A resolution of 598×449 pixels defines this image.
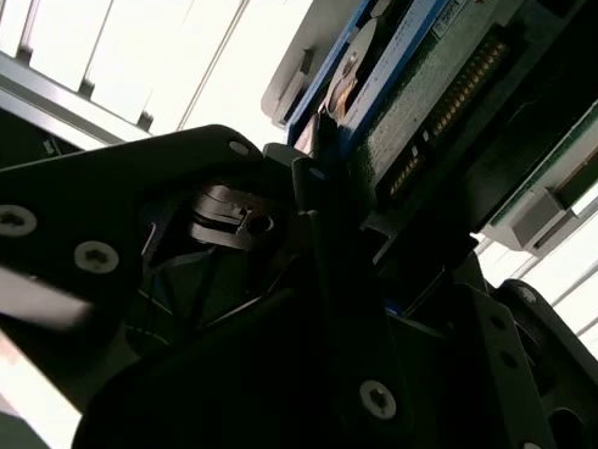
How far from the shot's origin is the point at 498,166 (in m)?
0.10

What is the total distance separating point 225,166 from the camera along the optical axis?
0.340ft

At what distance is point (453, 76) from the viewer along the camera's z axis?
0.324 feet

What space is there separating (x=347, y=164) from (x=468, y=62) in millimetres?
48

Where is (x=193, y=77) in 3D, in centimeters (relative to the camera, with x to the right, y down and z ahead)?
(-6.4, -8.9, 29.0)

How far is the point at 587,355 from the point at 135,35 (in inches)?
10.79

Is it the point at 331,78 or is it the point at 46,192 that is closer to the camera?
the point at 46,192

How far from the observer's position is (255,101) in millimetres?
295

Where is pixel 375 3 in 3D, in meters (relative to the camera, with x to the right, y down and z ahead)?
(0.030, -0.087, 0.183)

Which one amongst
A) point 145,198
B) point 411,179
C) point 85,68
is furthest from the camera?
point 85,68

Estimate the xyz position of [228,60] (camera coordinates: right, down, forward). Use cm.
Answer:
(-4.2, -9.7, 28.2)

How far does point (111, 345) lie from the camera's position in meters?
0.07

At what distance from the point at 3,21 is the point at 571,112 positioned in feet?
1.03

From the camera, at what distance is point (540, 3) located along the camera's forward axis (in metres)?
0.09

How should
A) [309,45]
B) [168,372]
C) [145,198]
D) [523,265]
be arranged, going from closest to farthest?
1. [168,372]
2. [145,198]
3. [309,45]
4. [523,265]

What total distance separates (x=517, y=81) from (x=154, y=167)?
73 millimetres

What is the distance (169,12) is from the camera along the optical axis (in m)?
0.27

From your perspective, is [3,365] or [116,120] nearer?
[3,365]

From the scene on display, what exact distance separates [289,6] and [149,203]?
209mm

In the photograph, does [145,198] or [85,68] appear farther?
[85,68]

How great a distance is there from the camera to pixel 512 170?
100mm

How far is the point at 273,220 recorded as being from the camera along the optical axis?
0.366ft
